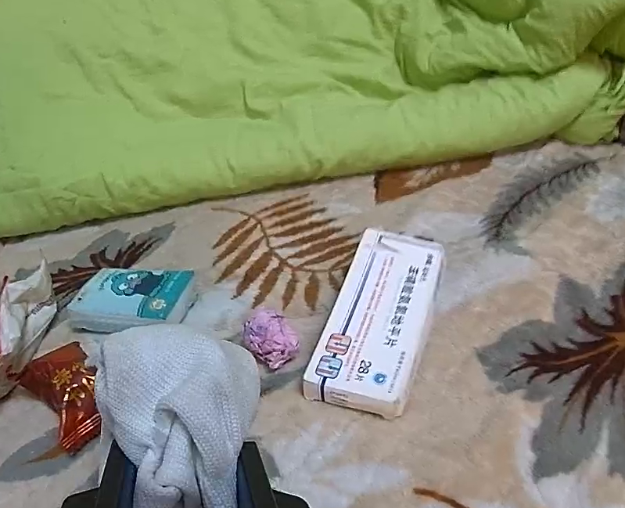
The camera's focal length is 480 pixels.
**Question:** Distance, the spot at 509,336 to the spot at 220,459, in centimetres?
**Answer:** The spot at 509,336 and the spot at 220,459 are 20.7 cm apart.

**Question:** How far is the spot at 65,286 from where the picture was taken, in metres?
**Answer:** From the lens, the spot at 65,286 is about 0.352 m away.

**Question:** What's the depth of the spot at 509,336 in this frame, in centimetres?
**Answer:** From where the picture was taken, the spot at 509,336 is about 26.0 cm away.

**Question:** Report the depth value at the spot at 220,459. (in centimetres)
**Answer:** From the lens, the spot at 220,459 is about 10.4 cm away.

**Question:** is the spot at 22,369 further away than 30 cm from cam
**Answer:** no

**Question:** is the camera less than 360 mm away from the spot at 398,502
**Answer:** yes

